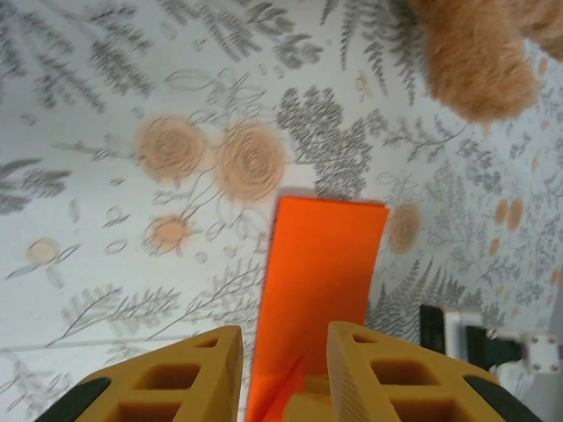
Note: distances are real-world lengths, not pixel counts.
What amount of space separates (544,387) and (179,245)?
71.3 cm

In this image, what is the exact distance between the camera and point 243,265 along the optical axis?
7.32 inches

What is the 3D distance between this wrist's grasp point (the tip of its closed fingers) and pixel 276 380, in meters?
0.138

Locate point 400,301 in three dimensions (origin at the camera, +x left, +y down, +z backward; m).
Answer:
(-0.100, 0.074, -0.282)

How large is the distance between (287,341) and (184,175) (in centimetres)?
12.1

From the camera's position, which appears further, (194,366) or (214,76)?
(214,76)

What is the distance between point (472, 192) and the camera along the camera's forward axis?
12.77 inches

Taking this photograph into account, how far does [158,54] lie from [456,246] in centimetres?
30.0

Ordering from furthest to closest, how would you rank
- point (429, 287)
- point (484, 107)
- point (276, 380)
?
point (429, 287), point (276, 380), point (484, 107)

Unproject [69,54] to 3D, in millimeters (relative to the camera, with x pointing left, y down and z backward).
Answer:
(76, -57, -126)

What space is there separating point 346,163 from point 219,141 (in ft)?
0.291

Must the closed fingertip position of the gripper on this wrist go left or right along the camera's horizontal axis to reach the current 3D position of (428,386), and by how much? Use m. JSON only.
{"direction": "right", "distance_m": 0.024}

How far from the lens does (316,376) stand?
22.7 cm

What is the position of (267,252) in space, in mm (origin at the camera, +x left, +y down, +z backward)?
(6, 23, -194)

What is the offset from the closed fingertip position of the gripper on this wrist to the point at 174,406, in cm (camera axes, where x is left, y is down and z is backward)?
(1.9, -0.2, 3.5)

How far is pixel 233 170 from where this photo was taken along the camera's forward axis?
0.173 m

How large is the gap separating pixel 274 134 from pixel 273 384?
0.491ft

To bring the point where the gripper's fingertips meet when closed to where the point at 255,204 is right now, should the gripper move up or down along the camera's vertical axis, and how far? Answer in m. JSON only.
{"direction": "up", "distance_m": 0.038}

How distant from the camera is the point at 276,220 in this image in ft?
0.635

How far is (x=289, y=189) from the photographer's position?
0.196 meters

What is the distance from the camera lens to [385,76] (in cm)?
22.7

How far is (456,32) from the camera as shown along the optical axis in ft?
0.576

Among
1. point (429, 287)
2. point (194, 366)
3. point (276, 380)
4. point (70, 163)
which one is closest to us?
point (194, 366)

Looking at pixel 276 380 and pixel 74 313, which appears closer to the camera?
pixel 74 313

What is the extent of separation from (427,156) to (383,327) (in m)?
0.139

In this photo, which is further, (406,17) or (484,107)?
(406,17)

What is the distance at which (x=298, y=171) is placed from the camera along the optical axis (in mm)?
197
